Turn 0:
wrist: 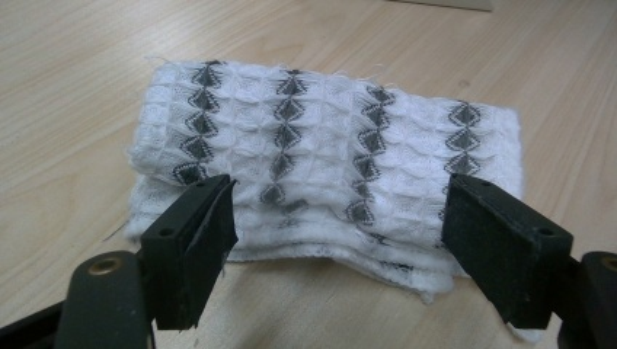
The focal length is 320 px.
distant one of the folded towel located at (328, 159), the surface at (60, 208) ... surface at (60, 208)
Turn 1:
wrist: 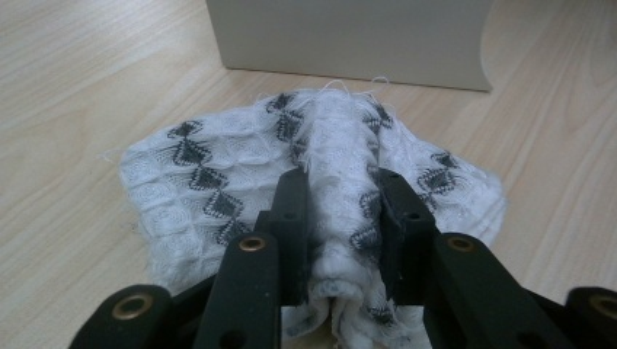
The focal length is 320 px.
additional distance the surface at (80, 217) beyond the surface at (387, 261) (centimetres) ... 4.3
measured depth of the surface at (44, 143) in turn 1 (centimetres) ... 13.7
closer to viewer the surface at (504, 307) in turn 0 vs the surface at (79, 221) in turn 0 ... surface at (504, 307) in turn 0
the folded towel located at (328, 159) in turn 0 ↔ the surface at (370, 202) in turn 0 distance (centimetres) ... 2.2
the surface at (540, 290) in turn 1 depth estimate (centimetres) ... 12.3
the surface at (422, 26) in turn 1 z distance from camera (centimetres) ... 13.6
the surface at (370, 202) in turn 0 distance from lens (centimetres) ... 11.4
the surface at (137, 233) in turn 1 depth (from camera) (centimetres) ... 12.3
